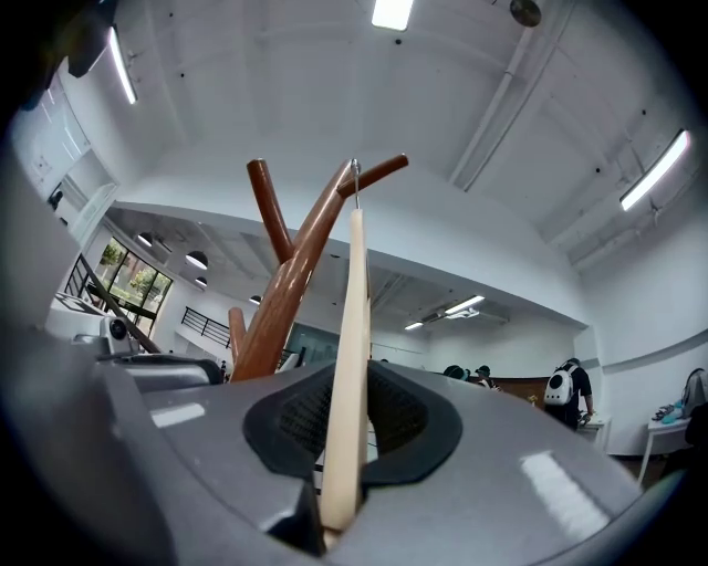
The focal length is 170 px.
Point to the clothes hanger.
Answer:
[352,331]

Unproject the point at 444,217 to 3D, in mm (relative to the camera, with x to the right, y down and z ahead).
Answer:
(816, -600, 1406)

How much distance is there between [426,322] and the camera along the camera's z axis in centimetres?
449.6

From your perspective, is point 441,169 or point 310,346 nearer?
point 441,169

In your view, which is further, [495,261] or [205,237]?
[205,237]

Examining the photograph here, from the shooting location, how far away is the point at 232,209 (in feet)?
3.73

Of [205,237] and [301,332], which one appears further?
[301,332]

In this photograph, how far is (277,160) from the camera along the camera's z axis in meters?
1.49

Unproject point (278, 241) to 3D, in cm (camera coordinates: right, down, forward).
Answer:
(-6.6, -3.3, 13.0)

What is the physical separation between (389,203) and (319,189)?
0.63m

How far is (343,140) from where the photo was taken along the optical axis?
64.53 inches

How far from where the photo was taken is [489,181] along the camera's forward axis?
4.659ft

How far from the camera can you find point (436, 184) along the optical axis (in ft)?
5.26

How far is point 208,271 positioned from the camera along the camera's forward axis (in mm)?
6293

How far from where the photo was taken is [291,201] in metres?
1.23

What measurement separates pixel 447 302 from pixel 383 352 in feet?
10.22

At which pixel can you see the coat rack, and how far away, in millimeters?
[291,281], 132 millimeters

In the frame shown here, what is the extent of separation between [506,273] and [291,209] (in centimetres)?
193.8

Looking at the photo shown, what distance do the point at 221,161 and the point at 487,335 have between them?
6.33 m
